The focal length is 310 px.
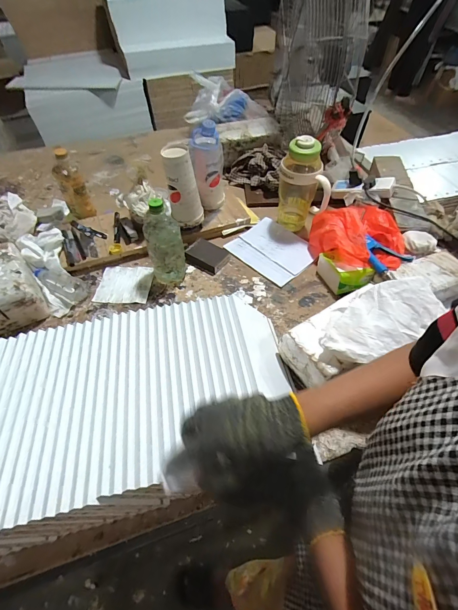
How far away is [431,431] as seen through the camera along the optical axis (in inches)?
9.91

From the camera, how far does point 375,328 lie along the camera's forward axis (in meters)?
0.490

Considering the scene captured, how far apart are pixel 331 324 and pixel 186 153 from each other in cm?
48.7

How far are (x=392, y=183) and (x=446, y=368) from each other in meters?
0.693

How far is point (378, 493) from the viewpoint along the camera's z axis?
28.7cm

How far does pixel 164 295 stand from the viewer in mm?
738

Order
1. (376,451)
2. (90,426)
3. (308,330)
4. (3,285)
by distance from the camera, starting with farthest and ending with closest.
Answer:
(3,285) → (308,330) → (90,426) → (376,451)

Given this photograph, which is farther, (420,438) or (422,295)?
(422,295)

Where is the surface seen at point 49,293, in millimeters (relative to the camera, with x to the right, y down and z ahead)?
(-417, -27, 724)

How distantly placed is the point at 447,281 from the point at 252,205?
0.543 m

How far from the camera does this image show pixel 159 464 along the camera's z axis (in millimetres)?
400

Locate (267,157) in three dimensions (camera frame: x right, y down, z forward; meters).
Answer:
(0.117, -0.442, 0.937)

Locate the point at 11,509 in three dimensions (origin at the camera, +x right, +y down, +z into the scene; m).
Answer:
(-0.262, 0.247, 0.377)

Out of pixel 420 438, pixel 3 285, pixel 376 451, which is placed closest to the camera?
pixel 420 438

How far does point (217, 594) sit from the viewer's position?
3.189 ft

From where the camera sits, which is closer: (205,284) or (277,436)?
(277,436)

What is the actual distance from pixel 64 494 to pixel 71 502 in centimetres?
1.6

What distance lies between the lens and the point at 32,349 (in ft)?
1.769

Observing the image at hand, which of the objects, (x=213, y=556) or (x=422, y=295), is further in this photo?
(x=213, y=556)

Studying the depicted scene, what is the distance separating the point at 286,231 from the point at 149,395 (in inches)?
22.54

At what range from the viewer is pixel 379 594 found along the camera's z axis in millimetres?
256

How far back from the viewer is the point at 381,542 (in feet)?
0.884

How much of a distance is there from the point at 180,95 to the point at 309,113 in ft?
4.025
